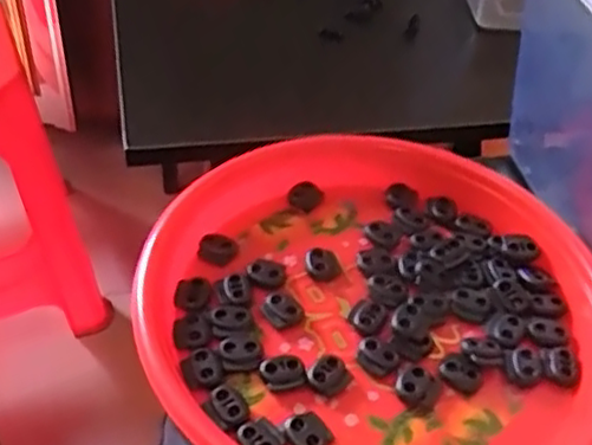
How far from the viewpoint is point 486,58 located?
0.673 metres

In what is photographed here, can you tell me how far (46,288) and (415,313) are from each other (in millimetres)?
927

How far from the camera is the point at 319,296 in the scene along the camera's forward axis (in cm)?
41.2

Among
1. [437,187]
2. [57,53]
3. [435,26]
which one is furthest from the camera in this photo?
[57,53]

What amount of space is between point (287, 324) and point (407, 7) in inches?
13.94

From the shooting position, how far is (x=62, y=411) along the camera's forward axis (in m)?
1.169

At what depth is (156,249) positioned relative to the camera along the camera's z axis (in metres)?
0.393

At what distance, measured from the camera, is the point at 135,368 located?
1212mm

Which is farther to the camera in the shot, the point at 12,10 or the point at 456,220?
the point at 12,10

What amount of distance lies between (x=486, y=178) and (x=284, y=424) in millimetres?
211

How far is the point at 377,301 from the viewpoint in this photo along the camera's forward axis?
1.336 feet

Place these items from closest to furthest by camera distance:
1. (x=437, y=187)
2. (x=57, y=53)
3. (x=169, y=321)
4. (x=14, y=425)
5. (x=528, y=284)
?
(x=169, y=321) → (x=528, y=284) → (x=437, y=187) → (x=14, y=425) → (x=57, y=53)

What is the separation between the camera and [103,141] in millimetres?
1672

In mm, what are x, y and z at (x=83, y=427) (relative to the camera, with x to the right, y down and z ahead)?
(-329, 317, 1162)

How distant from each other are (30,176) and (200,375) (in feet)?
2.784

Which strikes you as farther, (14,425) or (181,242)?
(14,425)

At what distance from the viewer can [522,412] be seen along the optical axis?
1.218 ft

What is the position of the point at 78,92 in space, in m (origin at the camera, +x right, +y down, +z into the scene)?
(-0.441, -0.262, 1.525)

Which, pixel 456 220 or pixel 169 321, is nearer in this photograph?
pixel 169 321

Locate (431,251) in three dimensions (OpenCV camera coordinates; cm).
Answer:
(7.7, 1.6, 43.2)

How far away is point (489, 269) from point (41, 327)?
94.3cm

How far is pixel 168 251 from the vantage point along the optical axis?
401mm

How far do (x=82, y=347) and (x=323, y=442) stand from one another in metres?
0.944
